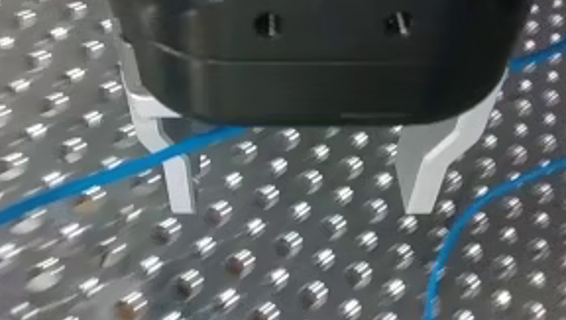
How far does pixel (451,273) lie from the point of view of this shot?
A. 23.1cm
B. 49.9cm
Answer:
A
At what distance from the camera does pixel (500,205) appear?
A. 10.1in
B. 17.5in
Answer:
A
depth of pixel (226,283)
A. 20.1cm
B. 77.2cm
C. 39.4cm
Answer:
A
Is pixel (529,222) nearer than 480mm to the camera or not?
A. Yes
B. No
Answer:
A
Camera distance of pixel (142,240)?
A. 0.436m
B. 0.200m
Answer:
B
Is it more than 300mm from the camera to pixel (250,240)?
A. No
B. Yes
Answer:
A
